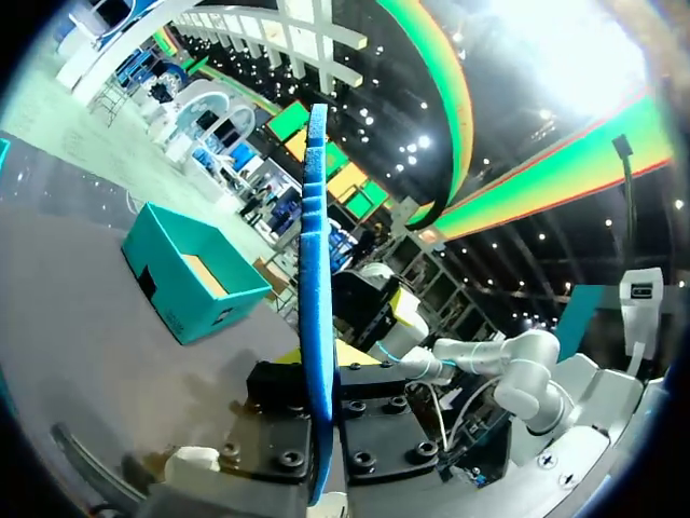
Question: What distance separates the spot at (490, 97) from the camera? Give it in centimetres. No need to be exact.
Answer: Close to 242 cm.

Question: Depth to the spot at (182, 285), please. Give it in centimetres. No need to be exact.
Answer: Looks like 36 cm.

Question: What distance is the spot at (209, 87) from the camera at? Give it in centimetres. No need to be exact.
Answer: It's roughly 424 cm from the lens.

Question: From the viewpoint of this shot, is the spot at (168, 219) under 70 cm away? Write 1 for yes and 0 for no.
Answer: 1

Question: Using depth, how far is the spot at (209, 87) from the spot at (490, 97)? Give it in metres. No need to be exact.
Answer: roughly 6.67 m

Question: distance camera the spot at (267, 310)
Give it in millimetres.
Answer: Around 926 mm.

